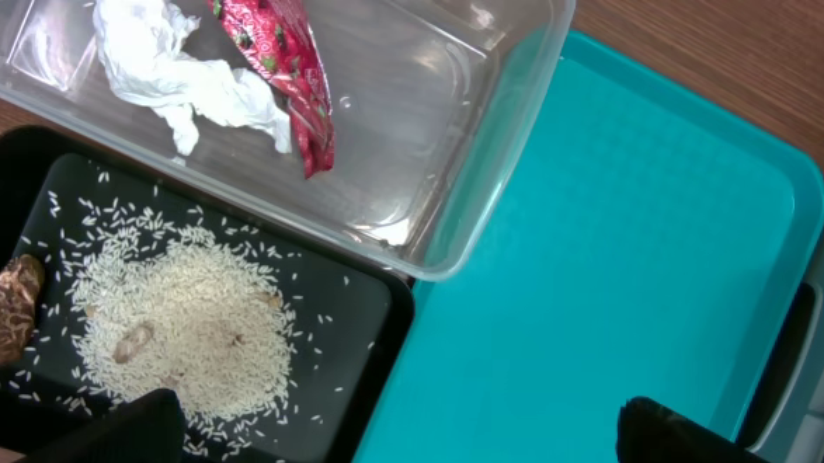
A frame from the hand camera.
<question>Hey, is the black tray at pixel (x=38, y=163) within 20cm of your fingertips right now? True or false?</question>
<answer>false</answer>
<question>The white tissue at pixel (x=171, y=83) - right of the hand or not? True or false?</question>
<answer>false</answer>
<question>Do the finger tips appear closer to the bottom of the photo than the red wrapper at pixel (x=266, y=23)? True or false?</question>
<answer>true</answer>
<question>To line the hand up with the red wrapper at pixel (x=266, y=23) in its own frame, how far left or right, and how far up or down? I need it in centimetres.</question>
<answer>8.6cm left, 7.7cm up</answer>
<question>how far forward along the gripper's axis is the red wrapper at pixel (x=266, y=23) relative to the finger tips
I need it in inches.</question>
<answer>9.6in</answer>
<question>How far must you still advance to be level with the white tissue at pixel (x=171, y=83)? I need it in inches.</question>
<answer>8.5in</answer>
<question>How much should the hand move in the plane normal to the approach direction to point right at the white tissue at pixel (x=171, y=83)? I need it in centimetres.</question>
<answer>13.8cm left, 4.5cm up</answer>
